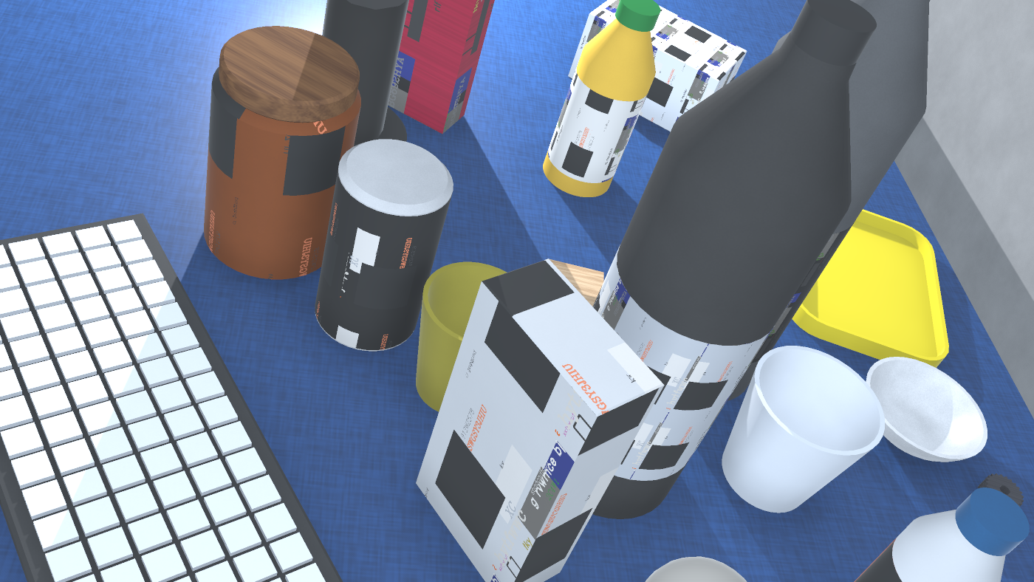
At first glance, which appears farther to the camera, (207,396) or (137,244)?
(137,244)

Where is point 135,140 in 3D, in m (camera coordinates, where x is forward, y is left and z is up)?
(0.709, 0.272, 0.107)

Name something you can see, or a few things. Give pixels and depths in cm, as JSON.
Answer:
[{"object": "tray", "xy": [880, 294], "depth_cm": 80.3}, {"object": "box", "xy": [532, 424], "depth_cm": 45.5}]

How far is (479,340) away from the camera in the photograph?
1.543 feet

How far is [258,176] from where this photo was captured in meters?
0.582

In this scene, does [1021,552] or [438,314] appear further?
[1021,552]

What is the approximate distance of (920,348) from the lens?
767 millimetres

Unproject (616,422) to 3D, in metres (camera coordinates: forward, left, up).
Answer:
(0.434, -0.043, -0.058)

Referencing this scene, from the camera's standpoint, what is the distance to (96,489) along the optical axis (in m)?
0.495

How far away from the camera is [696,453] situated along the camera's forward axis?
0.636m

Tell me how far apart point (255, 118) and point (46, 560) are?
0.829 ft

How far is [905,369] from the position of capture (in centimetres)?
71.7

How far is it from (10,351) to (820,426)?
0.479m

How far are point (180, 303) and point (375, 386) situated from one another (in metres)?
0.127

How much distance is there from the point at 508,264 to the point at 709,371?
25.4 cm

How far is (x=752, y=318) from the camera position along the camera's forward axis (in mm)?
470

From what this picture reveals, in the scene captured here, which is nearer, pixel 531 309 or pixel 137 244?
pixel 531 309

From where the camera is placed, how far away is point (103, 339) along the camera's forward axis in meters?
0.560
